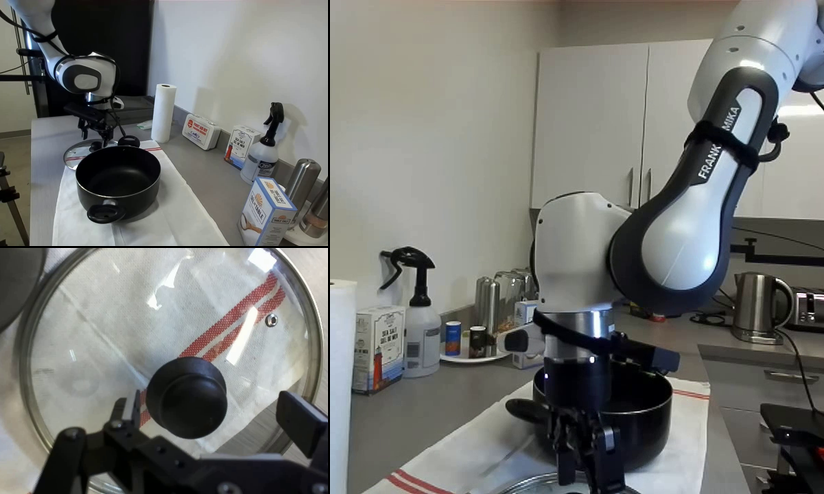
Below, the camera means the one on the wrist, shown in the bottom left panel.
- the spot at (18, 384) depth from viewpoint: 0.20 m
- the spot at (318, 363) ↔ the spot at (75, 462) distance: 0.21 m
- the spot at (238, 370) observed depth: 0.22 m
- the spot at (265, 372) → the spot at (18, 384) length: 0.21 m
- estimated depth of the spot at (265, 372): 0.22 m
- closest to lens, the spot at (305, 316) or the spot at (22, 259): the spot at (22, 259)
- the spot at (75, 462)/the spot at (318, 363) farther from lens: the spot at (318, 363)
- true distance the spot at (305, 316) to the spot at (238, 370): 0.07 m
